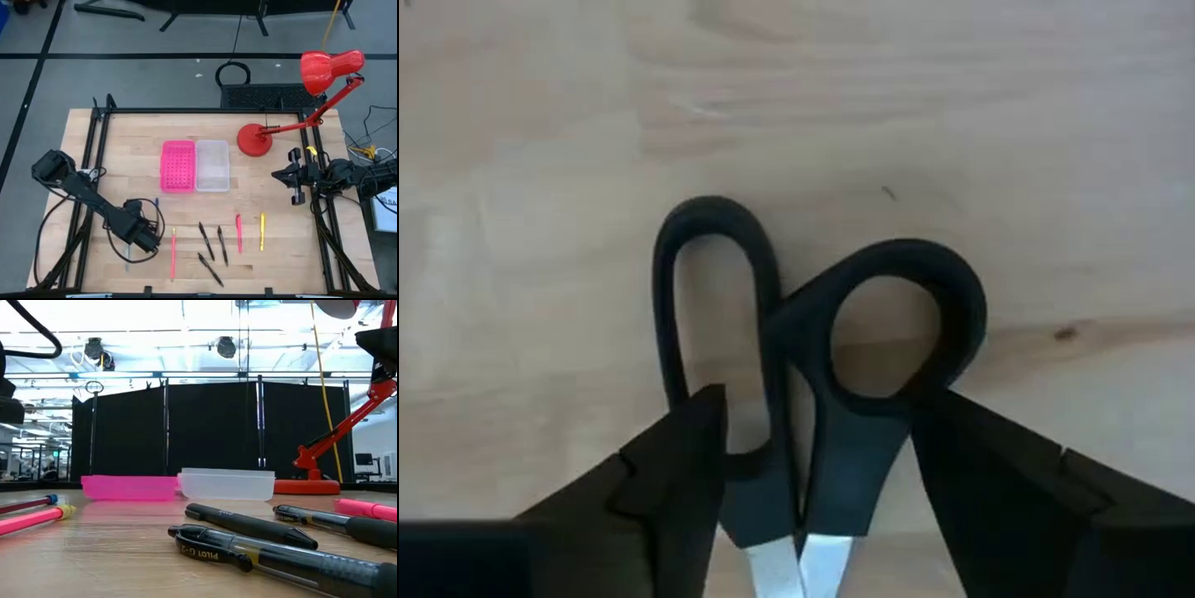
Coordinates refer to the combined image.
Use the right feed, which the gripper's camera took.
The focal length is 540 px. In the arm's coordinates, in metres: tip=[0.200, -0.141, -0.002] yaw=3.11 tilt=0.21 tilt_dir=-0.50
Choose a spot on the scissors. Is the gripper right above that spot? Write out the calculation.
Scissors: pixel (852, 471)
Spot straight below the gripper: (819, 385)
Gap right in the image ~ 0.009 m
Gap up in the image ~ -0.020 m
Image right, in the arm's axes = (cos(yaw), sin(yaw)) = (cos(3.11), sin(3.11)) = (-1.000, 0.032)
Image up, in the arm's axes = (-sin(yaw), cos(yaw)) = (-0.032, -1.000)
Move = gap right * image right + gap up * image up = 0.009 * (-1.000, 0.032) + (-0.020) * (-0.032, -1.000) = (-0.008, 0.020) m
Goal = tip + move = (0.200, -0.141) + (-0.008, 0.020) = (0.192, -0.121) m
Length of the move = sqrt((-0.008)**2 + 0.020**2) = 0.022 m
Lined up (within 0.02 m)? 0.022 >= 0.02, so no
